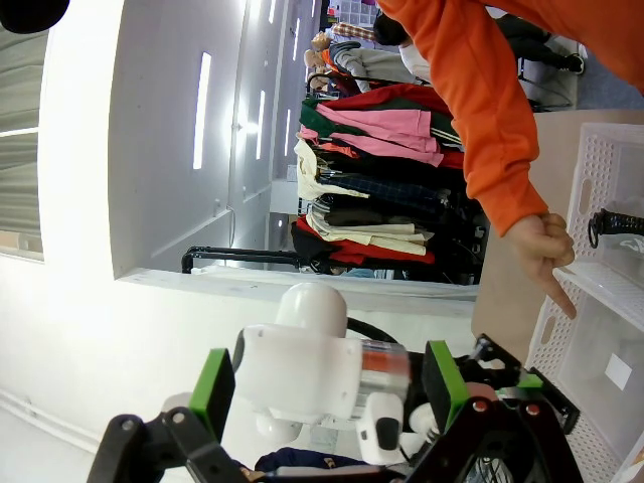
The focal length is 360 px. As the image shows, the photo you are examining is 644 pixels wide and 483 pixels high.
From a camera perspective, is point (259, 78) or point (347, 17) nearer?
point (259, 78)

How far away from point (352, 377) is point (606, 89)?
1872 millimetres

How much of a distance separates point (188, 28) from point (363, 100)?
1.788 meters

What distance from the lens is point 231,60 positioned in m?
3.413

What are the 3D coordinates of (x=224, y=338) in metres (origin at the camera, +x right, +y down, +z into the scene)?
(-0.540, 0.504, 1.902)

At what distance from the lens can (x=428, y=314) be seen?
1.980 metres

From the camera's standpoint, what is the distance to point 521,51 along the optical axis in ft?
4.681

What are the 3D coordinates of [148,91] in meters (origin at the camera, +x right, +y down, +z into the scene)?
(-1.170, -1.035, 2.089)

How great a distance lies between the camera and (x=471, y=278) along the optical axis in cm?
266.7

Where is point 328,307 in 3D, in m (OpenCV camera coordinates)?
(0.006, 0.076, 0.448)

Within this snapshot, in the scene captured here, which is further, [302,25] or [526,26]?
[302,25]

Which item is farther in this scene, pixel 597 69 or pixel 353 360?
pixel 597 69

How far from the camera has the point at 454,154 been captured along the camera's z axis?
68.02 inches

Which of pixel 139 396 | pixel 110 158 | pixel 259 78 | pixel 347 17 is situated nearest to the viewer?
pixel 110 158

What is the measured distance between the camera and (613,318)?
15.81 inches

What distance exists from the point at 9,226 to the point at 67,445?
184.8 cm

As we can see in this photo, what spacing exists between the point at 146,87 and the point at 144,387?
196.3 cm

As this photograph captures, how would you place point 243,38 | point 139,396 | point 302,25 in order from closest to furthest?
point 139,396 < point 243,38 < point 302,25

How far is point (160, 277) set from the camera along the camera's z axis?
2056mm

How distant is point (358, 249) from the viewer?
2091 millimetres

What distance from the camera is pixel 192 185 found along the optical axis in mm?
2956

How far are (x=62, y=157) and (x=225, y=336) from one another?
1470 millimetres

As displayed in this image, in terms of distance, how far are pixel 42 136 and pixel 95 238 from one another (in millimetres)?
772
